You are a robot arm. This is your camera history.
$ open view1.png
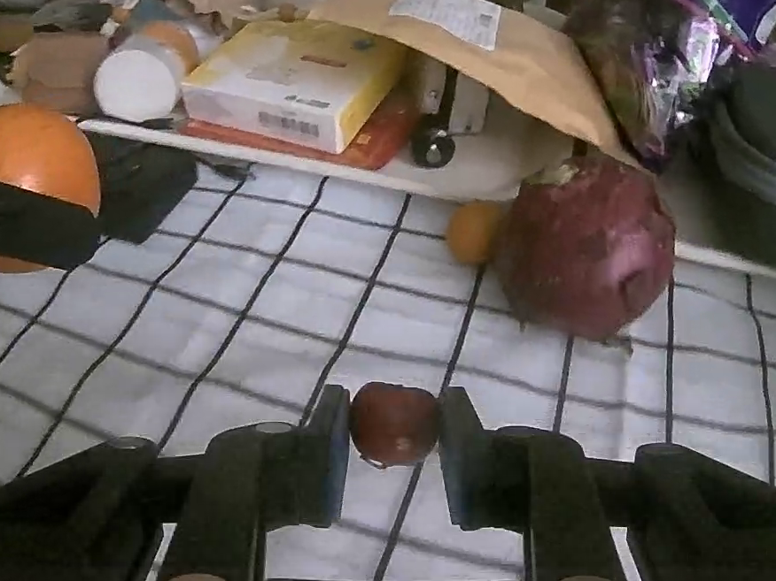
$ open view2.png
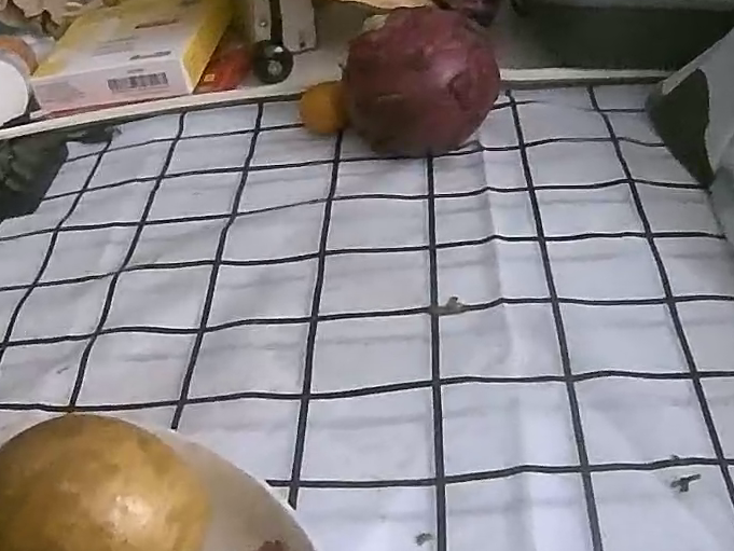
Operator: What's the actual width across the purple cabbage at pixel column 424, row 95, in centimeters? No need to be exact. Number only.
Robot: 8
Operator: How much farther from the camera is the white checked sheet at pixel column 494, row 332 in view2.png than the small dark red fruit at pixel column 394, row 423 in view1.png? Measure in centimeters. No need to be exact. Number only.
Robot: 18
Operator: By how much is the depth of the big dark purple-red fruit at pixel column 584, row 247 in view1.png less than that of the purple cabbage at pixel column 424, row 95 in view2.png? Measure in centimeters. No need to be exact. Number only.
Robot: 10
